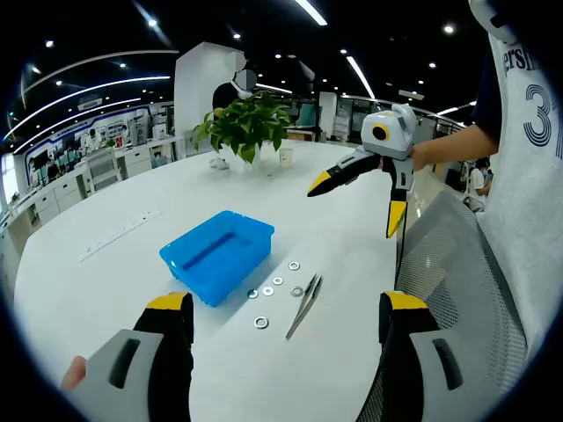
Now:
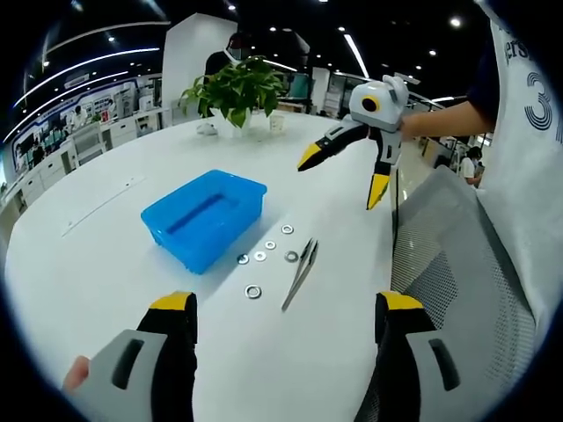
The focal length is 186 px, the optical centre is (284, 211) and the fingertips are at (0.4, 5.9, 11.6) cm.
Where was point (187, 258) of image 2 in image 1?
[203, 292]
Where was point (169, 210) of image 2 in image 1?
[185, 248]
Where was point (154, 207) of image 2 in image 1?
[171, 245]
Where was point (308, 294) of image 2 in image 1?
[313, 324]
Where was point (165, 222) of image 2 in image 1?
[182, 259]
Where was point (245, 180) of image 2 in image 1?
[255, 221]
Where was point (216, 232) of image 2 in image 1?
[229, 269]
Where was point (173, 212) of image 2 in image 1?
[189, 250]
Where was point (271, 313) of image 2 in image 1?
[277, 341]
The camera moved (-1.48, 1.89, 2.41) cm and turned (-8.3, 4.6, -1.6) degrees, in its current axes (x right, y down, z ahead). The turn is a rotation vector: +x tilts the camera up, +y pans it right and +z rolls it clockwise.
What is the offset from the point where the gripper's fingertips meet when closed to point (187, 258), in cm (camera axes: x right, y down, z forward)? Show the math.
Match in image 1: (203, 292)
Lens distortion: too large to triangulate
Depth ≈ 17.7 cm
Right of the camera ≈ -10.4 cm
Down from the camera ≈ 5.1 cm
Offset = (right, down, depth) − fingertips = (-10.4, 5.1, 17.7) − (0.4, 5.9, 11.6) = (-10.8, -0.8, 6.1) cm
Between the fingers? no
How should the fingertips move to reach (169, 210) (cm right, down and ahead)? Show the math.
Match in image 1: (185, 248)
Lens distortion: too large to triangulate
Depth ≈ 24.4 cm
Right of the camera ≈ -17.5 cm
Down from the camera ≈ -0.2 cm
Offset = (right, down, depth) − fingertips = (-17.5, -0.2, 24.4) − (0.4, 5.9, 11.6) = (-17.9, -6.1, 12.8) cm
Between the fingers? no
